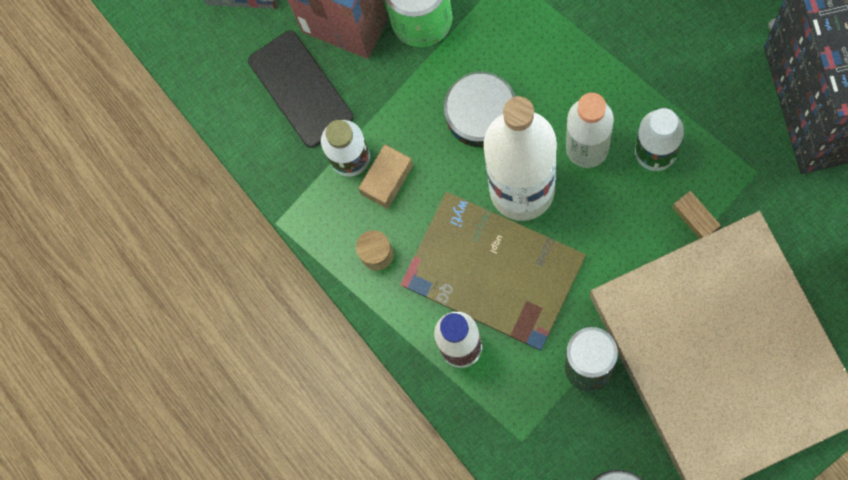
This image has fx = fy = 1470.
Between the surface at 501,234 and the surface at 351,337, the one closer to the camera is the surface at 501,234.
The bottle near 345,147 lies at roughly 5.4 feet from the camera.
The book near 493,270 appears at a camera distance of 5.6 feet.
The camera depth at the cylinder near 374,250 is 5.5 feet.
The image puts the box near 386,176 at a depth of 5.6 feet.
The vector from the book near 493,270 to the box near 386,176 has a length of 0.5 feet.
Seen from the camera, the surface at 602,255 lies at a depth of 5.6 feet.
